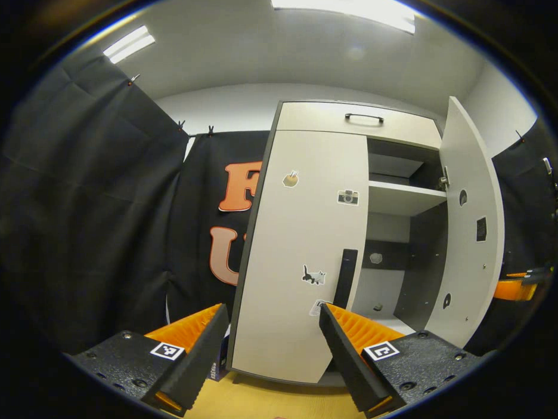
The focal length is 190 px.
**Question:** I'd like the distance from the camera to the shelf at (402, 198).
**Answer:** Roughly 44.9 cm.

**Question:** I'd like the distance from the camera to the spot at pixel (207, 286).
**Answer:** Roughly 88.8 cm.

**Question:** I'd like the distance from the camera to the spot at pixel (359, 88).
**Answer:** Roughly 173.1 cm.

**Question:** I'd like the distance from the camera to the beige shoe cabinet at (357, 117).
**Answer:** Roughly 46.8 cm.

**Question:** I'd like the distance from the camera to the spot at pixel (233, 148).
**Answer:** Roughly 105.5 cm.

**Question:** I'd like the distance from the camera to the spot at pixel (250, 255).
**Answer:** Roughly 41.7 cm.

